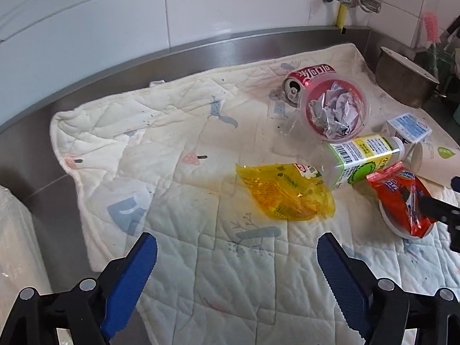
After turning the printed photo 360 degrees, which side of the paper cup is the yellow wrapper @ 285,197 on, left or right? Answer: Left
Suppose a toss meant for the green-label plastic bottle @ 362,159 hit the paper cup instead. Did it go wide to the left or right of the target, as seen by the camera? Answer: Right
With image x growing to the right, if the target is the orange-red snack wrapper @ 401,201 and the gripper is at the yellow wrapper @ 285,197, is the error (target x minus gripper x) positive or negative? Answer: Positive
